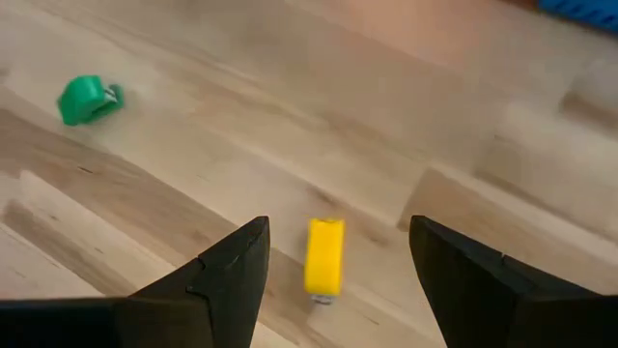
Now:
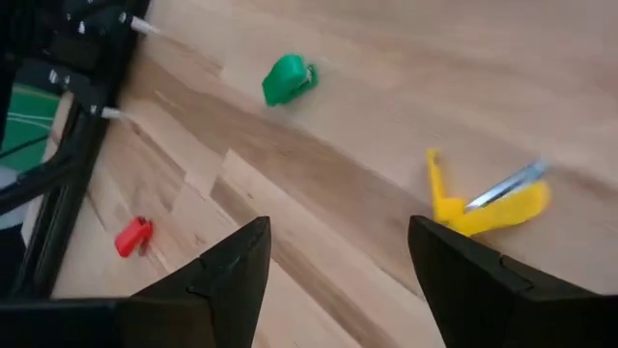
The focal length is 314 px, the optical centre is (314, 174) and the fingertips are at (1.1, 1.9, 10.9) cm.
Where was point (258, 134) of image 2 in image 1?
[57, 153]
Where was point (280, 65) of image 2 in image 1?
[75, 85]
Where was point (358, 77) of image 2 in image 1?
[161, 103]
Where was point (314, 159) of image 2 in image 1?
[122, 179]
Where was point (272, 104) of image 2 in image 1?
[71, 124]
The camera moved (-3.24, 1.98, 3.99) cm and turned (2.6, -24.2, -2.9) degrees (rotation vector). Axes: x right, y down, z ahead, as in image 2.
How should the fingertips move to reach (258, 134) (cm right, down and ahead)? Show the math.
Same point in image 1: (57, 153)
Lens distortion: small
Corrected for the turn = (57, 153) rotated by (-2.6, 24.2, 2.9) degrees = (230, 163)
Disparity in y = 163 − 134 = 29 px
Pixels from centre = 163 − 174 = -11 px
Depth = (focal length × move down − pixels from centre × move ahead) ÷ disparity = (314 × 1.98 − (-11) × 3.99) ÷ 29 = (621.72 − (-43.89)) ÷ 29 = 665.61 ÷ 29 = 23.0 cm
Right of the camera = (x − centre x) × depth ÷ focal length = (258 − 314) × 23.0 ÷ 314 = -4.1 cm
Down from the camera = (y − centre y) × depth ÷ focal length = (134 − 174) × 23.0 ÷ 314 = -2.9 cm
Offset = (right, down, depth) − fingertips = (-4.1, -2.9, 23.0) − (1.1, 1.9, 10.9) = (-5.2, -4.8, 12.1) cm
Between the fingers? no
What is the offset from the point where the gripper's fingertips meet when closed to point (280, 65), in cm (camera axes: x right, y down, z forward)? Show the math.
Same point in image 1: (75, 85)
Lens distortion: small
Corrected for the turn = (75, 85) rotated by (-2.6, 24.2, 2.9) degrees = (246, 108)
Disparity in y = 108 − 65 = 43 px
Pixels from centre = 108 − 174 = -66 px
Depth = (focal length × move down − pixels from centre × move ahead) ÷ disparity = (314 × 1.98 − (-66) × 3.99) ÷ 43 = (621.72 − (-263.34)) ÷ 43 = 885.06 ÷ 43 = 20.6 cm
Right of the camera = (x − centre x) × depth ÷ focal length = (280 − 314) × 20.6 ÷ 314 = -2.2 cm
Down from the camera = (y − centre y) × depth ÷ focal length = (65 − 174) × 20.6 ÷ 314 = -7.2 cm
Offset = (right, down, depth) − fingertips = (-2.2, -7.2, 20.6) − (1.1, 1.9, 10.9) = (-3.3, -9.1, 9.7) cm
Between the fingers? no
